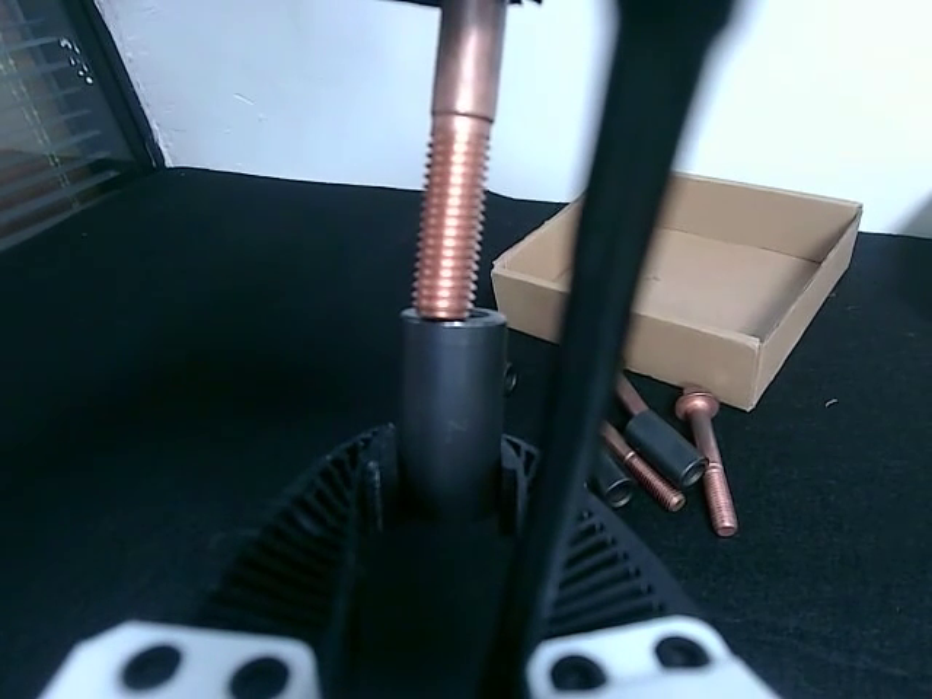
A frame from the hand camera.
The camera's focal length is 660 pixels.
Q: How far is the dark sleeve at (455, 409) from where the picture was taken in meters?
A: 0.116
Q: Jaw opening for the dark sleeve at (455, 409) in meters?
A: 0.019
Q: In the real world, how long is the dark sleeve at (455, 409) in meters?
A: 0.035
